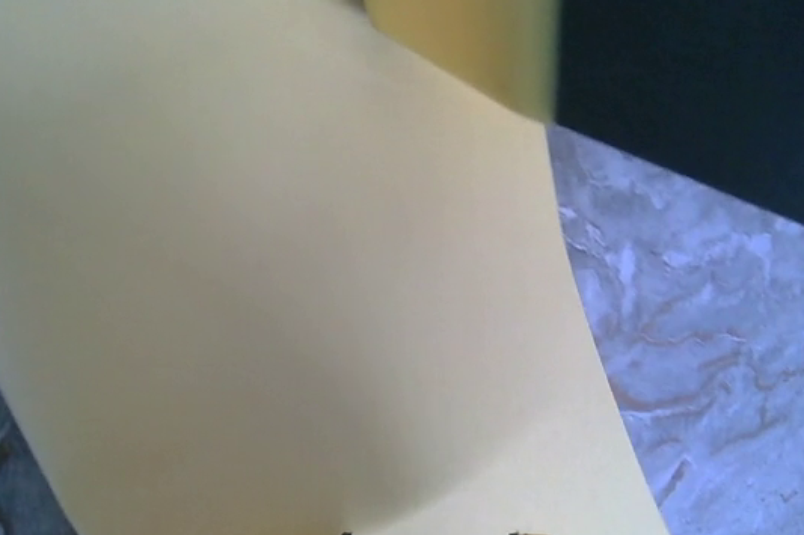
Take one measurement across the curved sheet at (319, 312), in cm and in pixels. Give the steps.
Actual size ≈ 9.5 cm
Endpoints: (12, 411), (561, 235)
Size in pixels = √((561 - 12)² + (411 - 235)²) = 577 px
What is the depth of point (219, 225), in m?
0.08
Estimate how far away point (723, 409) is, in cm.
17.4
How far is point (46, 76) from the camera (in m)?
0.07
